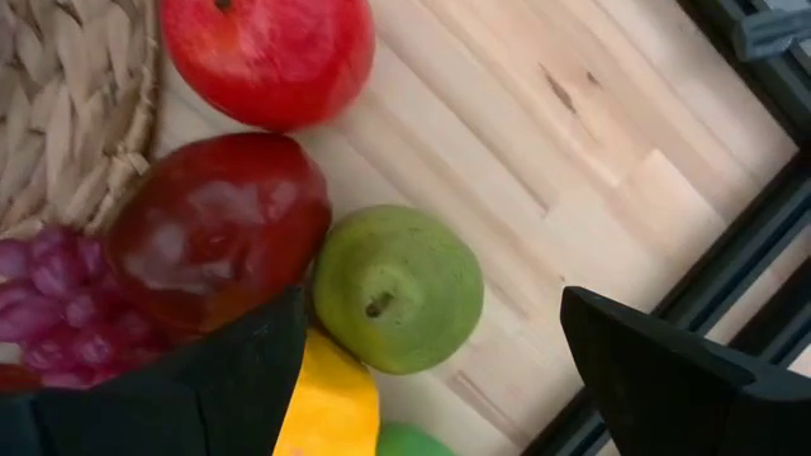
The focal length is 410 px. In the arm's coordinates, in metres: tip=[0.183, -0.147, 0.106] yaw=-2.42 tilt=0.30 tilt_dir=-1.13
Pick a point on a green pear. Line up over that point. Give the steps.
Green pear: at (398, 290)
Spot straight below the gripper: (421, 274)
Offset right in the image ≈ -0.008 m
Offset up in the image ≈ -0.005 m
Image right, in the arm's axes = (cos(yaw), sin(yaw)) = (cos(-2.42), sin(-2.42)) = (-0.751, -0.661)
Image up, in the arm's axes = (-sin(yaw), cos(yaw)) = (0.661, -0.751)
Move = offset right · image right + offset up · image up = -0.008 · (-0.751, -0.661) + (-0.005) · (0.661, -0.751) = (0.003, 0.009) m
Goal = tip + move = (0.183, -0.147) + (0.003, 0.009) = (0.186, -0.138) m
Length of the move = √(0.003² + 0.009²) = 0.009 m
Lined up already (within 0.02 m)? 0.009 < 0.02, so yes
